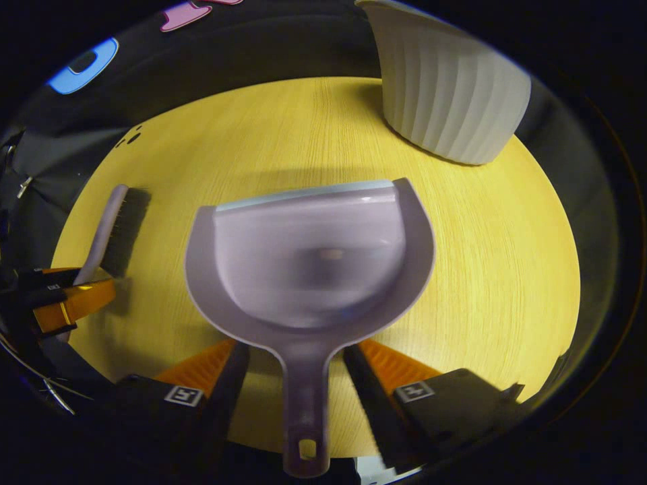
<question>Find a broom. Give the pixel, then the depth in cm.</question>
<answer>116,225, 23.3 cm</answer>
<question>The spot at pixel 176,329 — depth? [cm]</question>
<answer>17.9 cm</answer>
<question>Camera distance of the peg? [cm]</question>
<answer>This photo doesn't show any peg.</answer>
<question>What distance separates the spot at pixel 335,124 from the camera? [cm]</question>
<answer>28.4 cm</answer>
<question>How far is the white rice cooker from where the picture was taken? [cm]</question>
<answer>I don't see the white rice cooker anywhere in the frame.</answer>
